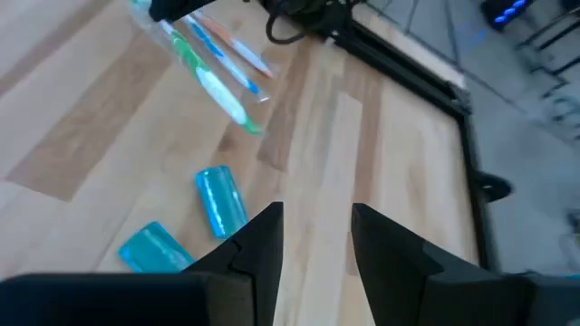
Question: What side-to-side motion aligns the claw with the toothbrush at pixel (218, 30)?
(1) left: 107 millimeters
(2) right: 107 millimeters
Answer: 1

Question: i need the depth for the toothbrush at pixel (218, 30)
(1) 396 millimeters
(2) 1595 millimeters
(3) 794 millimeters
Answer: 1

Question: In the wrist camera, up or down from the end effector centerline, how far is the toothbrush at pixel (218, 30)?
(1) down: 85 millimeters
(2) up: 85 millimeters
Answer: 2

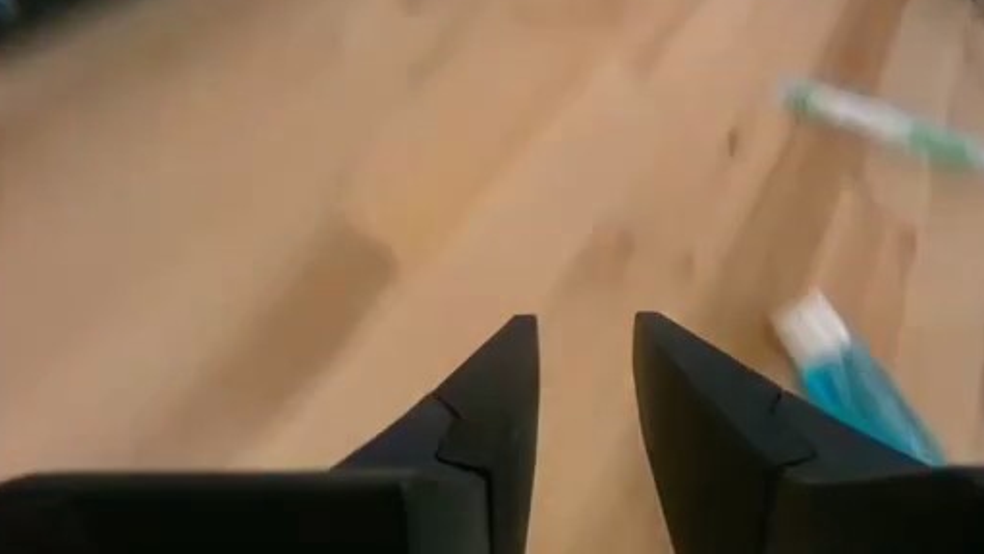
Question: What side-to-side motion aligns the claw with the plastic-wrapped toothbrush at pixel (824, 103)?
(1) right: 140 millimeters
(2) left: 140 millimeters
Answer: 1

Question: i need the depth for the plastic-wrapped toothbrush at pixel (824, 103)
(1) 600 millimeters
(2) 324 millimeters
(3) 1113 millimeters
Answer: 2

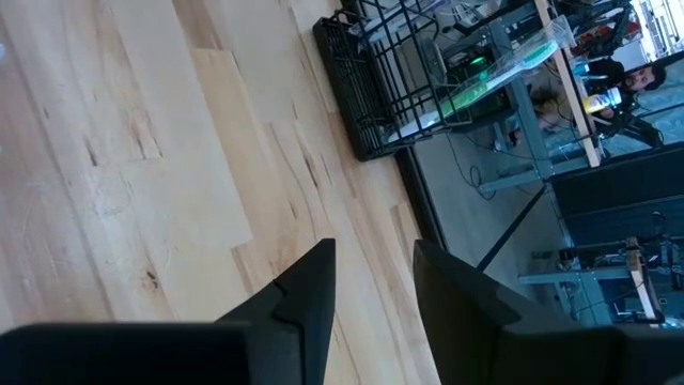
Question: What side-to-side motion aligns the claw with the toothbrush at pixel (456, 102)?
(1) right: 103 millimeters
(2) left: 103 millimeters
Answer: 1

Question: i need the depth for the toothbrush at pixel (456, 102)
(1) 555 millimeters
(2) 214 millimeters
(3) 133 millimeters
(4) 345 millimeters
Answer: 4

